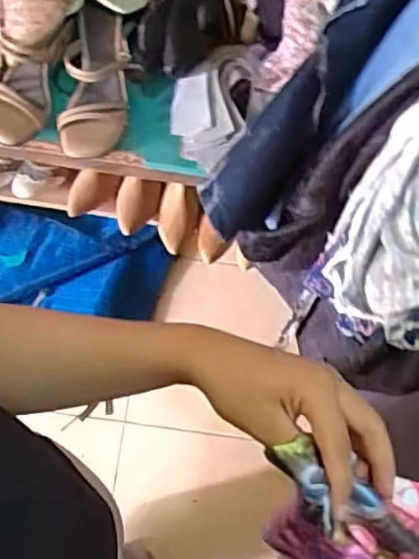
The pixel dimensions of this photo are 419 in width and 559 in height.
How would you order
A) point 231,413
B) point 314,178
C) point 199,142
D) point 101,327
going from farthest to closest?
1. point 199,142
2. point 314,178
3. point 101,327
4. point 231,413

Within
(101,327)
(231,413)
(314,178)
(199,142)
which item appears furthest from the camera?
(199,142)

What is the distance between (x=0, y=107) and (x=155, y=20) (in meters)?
0.235

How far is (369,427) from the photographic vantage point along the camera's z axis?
14.57 inches

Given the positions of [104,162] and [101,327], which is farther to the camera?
[104,162]

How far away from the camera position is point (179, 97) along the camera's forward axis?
858 millimetres

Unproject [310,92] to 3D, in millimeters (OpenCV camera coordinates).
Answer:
(85, -155, 578)

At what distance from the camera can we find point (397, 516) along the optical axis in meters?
0.352

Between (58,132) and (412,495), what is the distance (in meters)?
0.667

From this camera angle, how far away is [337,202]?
0.607m

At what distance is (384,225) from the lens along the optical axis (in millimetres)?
543

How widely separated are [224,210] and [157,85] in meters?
0.383

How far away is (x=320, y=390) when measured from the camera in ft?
1.163

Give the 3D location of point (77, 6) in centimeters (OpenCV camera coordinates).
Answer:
(-17.4, -34.7, 87.4)

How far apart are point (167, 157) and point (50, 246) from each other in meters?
0.642

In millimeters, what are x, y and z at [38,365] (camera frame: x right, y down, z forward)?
(-112, 57, 402)

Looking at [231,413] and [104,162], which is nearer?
[231,413]

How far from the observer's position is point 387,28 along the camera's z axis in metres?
0.552

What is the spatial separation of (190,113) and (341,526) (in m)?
0.621

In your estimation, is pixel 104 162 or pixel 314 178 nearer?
pixel 314 178

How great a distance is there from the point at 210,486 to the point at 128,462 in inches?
7.29

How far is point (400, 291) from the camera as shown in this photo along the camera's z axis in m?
0.543

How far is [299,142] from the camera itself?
1.963ft
